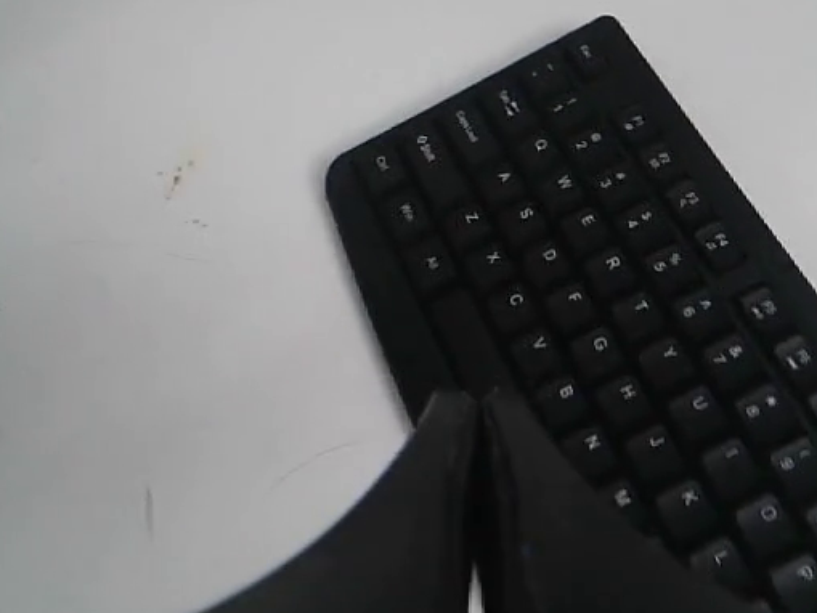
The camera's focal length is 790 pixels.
### With respect to the gripper, is the keyboard located at (549, 236) located on the left or on the right?
Right.

### What distance is the keyboard located at (549, 236) from the camera at?
29.7 cm.

